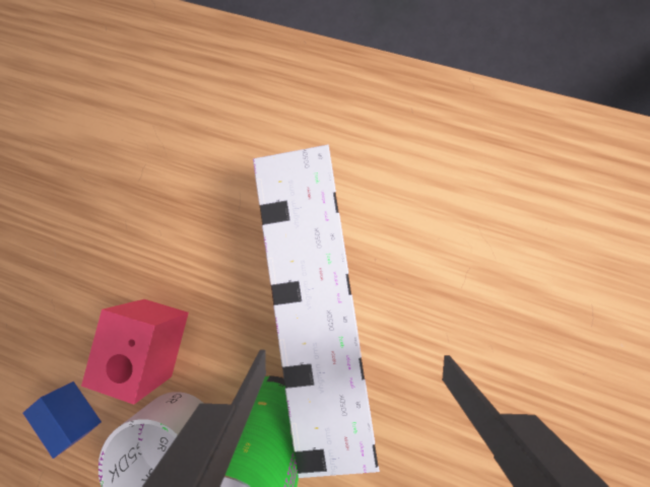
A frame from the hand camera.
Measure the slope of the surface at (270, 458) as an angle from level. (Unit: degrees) 90
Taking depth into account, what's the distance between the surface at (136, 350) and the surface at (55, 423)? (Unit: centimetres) 12.4
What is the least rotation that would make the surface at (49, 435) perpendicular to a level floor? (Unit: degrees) 90
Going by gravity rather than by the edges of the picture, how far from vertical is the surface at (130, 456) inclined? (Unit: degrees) 1
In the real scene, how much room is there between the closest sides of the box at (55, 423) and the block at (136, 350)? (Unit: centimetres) 6.1
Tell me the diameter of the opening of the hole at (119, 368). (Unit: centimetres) 2.5
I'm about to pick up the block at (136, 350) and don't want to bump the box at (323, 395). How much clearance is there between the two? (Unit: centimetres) 11.7
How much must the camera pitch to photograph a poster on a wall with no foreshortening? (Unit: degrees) 85
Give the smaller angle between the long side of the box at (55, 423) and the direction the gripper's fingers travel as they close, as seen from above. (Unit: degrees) 49
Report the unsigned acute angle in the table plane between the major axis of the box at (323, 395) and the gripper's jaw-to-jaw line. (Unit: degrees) 80
